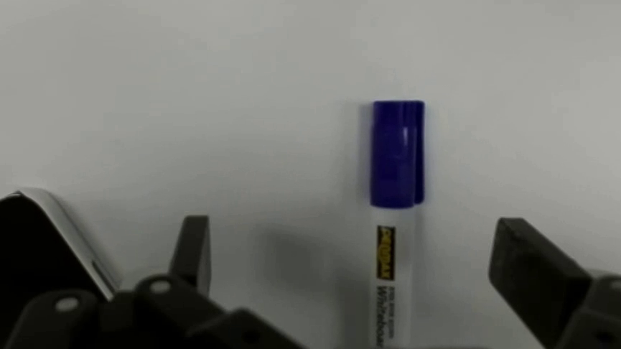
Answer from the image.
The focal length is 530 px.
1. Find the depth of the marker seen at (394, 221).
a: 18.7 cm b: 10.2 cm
a
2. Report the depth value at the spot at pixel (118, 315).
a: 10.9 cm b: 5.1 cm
a
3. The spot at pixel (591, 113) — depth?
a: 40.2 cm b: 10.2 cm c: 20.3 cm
c
